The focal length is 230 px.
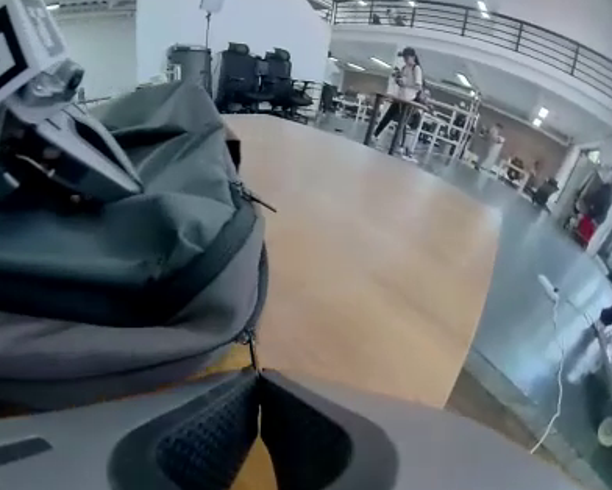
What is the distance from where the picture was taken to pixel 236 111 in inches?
132.72

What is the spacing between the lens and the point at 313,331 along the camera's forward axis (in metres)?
0.174

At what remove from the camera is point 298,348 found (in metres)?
0.160

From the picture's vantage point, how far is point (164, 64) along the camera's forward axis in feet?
7.826

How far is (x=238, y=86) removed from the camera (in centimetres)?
301.3

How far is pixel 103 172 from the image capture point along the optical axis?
13.0 cm

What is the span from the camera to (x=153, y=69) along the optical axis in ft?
7.486

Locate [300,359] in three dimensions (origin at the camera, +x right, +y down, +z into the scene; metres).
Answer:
(-0.002, 0.079, 0.152)

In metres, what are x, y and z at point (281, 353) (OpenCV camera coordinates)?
(-0.015, 0.076, 0.154)

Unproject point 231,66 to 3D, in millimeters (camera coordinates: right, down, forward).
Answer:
(-969, -2626, 2859)

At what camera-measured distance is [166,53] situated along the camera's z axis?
2.317 m

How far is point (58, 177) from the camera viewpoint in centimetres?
10.8
